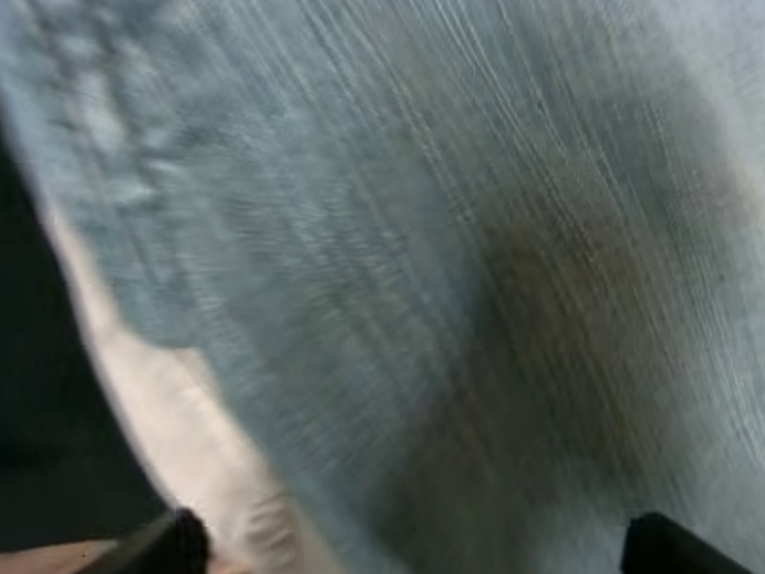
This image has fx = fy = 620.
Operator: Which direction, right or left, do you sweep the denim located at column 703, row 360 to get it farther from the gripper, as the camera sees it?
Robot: Right.
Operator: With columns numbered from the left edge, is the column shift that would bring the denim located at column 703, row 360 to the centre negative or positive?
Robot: Negative.
